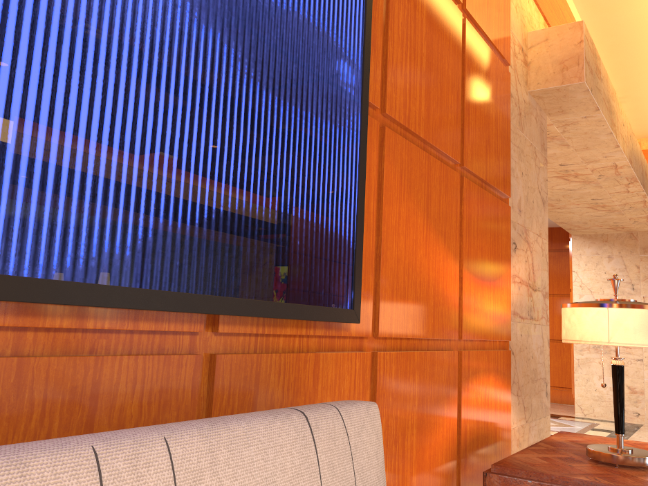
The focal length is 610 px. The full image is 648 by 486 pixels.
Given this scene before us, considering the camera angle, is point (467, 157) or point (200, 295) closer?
point (200, 295)

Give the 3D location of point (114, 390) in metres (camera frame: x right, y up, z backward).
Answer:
(-0.40, -0.28, -1.19)

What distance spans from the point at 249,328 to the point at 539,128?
343cm

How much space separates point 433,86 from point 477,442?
1635mm

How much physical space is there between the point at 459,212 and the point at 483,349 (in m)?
0.74

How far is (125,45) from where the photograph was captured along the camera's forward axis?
1165mm

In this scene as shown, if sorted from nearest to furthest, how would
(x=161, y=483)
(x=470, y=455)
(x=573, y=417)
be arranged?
(x=161, y=483) → (x=470, y=455) → (x=573, y=417)

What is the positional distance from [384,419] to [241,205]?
1050 mm

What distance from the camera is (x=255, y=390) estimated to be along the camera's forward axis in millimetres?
1545

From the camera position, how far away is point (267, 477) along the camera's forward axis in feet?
3.72

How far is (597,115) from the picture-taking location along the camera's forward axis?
14.7ft

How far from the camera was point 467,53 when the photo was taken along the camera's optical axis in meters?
2.97

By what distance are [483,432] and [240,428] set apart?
2116 millimetres

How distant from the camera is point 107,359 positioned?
1177mm

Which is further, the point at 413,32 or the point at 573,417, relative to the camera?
the point at 573,417

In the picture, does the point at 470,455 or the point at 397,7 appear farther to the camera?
the point at 470,455

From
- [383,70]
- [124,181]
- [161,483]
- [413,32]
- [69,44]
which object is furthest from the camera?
[413,32]

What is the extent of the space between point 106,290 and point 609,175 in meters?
6.02

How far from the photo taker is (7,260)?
3.16ft

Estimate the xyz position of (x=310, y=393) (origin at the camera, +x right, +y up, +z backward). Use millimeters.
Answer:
(-39, -424, -1747)

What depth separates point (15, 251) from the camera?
0.97 m

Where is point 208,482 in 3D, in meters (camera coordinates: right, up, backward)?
(-0.19, -0.39, -1.01)

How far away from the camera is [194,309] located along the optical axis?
1293mm
